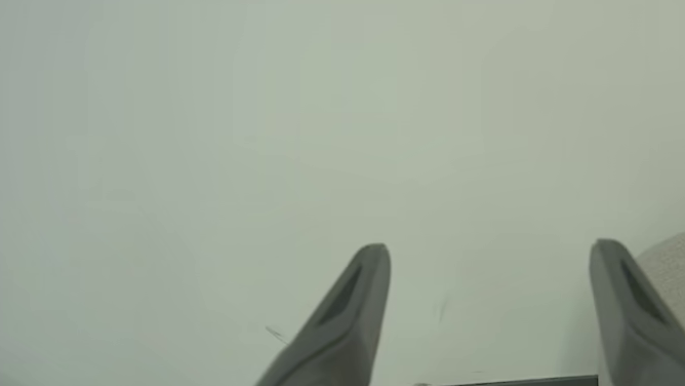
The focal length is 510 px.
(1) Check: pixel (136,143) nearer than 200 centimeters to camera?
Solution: yes
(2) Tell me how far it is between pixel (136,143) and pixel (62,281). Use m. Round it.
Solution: 0.30
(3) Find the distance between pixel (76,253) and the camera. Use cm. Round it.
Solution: 79
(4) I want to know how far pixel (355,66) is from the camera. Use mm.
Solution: 527
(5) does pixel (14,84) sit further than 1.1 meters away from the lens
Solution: no
